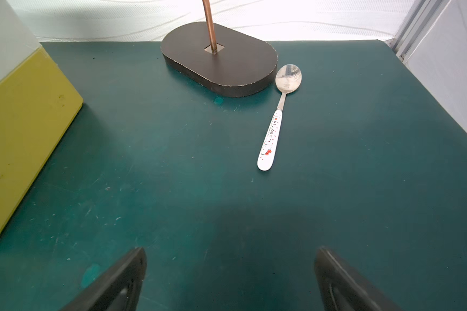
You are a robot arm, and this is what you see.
The white-handled spoon at (272, 133) lies roughly 6.0 inches from the fingertips.
